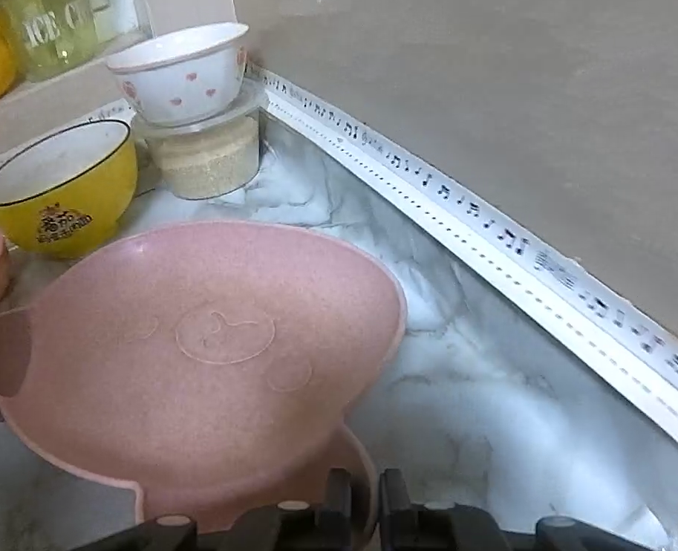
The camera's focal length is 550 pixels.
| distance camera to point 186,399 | 210 millimeters. |
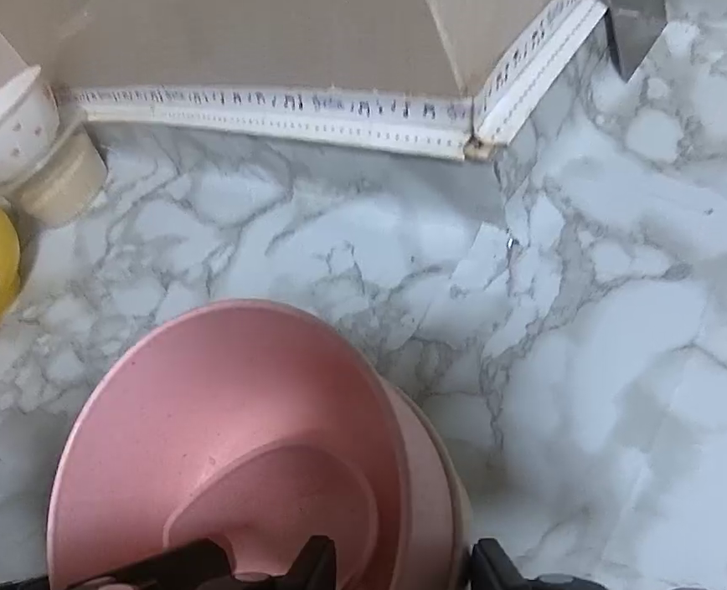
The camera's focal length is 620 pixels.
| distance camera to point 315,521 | 153 millimeters. |
